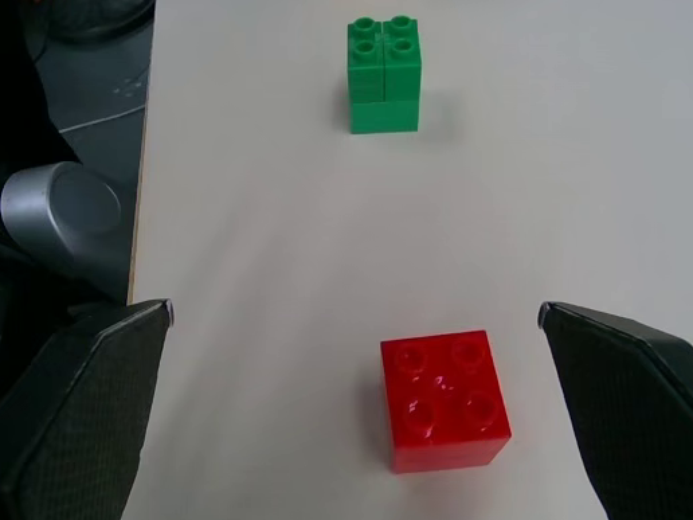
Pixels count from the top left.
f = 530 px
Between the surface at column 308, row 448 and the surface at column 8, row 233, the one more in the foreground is the surface at column 308, row 448.
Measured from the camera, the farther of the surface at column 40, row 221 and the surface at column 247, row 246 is the surface at column 40, row 221.
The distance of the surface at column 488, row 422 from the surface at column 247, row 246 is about 12.7 cm.
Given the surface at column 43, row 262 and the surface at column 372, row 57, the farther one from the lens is the surface at column 43, row 262.
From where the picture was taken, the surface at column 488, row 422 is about 13.8 cm away.
